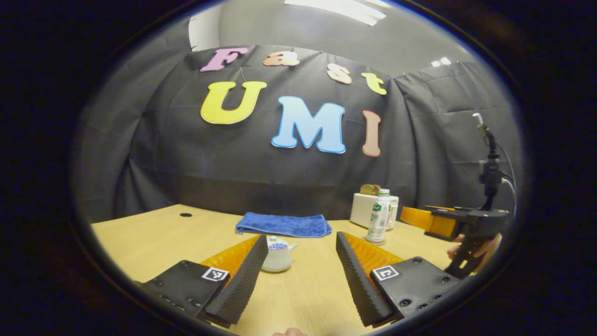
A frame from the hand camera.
(1) Which object, the bottle at (378, 222) or the white teapot at (277, 258), has more distance to the camera?
Solution: The bottle
(2) What is the Euclidean distance between the bottle at (378, 222) and the white teapot at (277, 258)?
Solution: Approx. 335 mm
(3) Distance of the point at (305, 60) from camera < 350 mm?
Solution: No
(4) What is the direct line distance between the point at (272, 60) and the point at (177, 197)?
Solution: Approx. 1149 mm
(5) Tell me the distance from the viewpoint to the point at (259, 91).
Solution: Approx. 704 mm
(6) Estimate the true distance between the point at (347, 214) and the point at (305, 60).
Solution: Approx. 1199 mm
